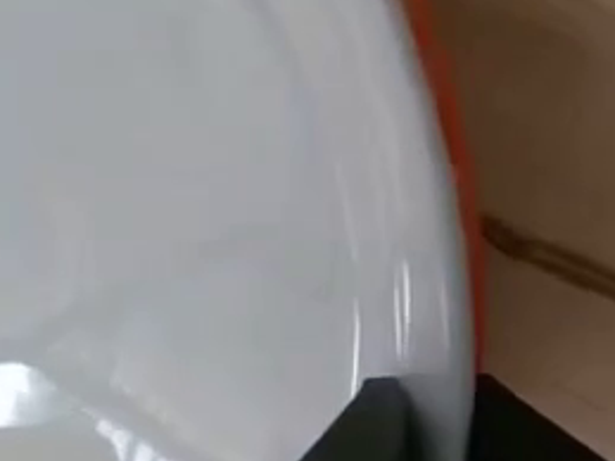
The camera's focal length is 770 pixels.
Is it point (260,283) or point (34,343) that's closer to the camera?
point (260,283)

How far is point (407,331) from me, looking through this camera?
approximately 96 millimetres

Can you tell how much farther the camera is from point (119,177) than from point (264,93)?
approximately 24 millimetres

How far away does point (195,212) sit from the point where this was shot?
approximately 146 millimetres

